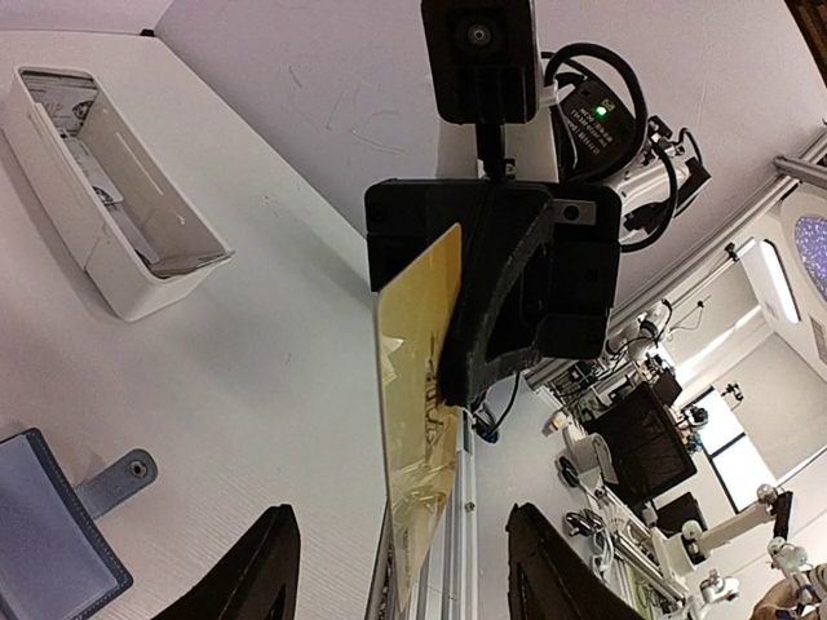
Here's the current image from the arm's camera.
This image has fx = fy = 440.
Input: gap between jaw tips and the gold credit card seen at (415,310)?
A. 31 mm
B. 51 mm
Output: B
